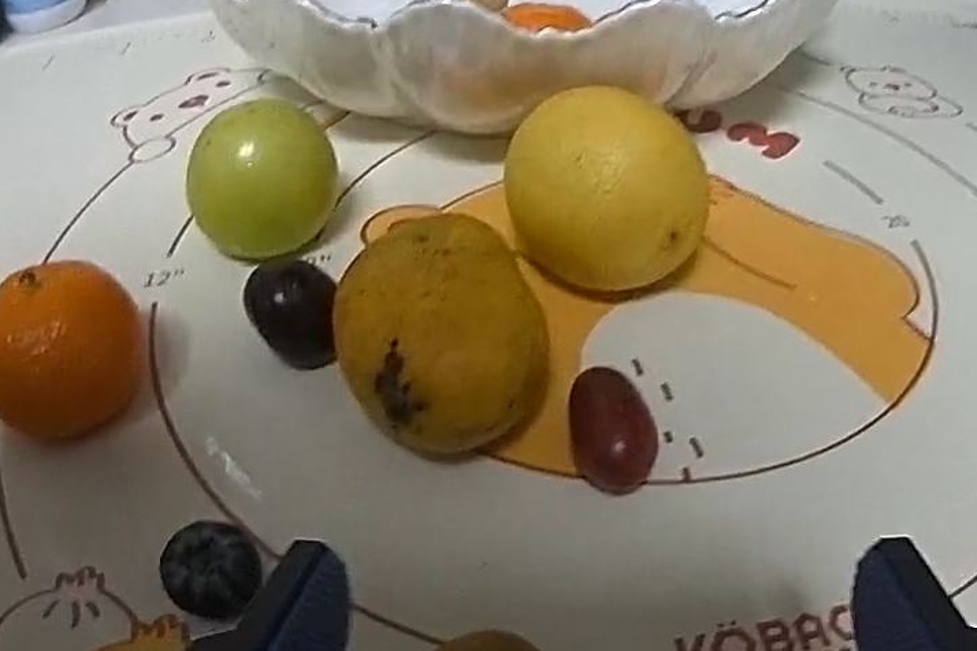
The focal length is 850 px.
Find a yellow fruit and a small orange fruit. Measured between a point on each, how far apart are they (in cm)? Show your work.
Yellow fruit: pixel (605, 182), depth ≈ 21.1 cm
Small orange fruit: pixel (58, 342), depth ≈ 16.7 cm
Gap in the image plane ≈ 13.3 cm
Depth gap = 21.1 - 16.7 = 4.4 cm
Total distance = √(gap in the image plane² + depth gap²) = √(13.3² + 4.4²) = 14.0 cm
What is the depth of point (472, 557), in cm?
17.0
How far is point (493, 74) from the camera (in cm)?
24.8
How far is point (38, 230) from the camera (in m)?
0.254
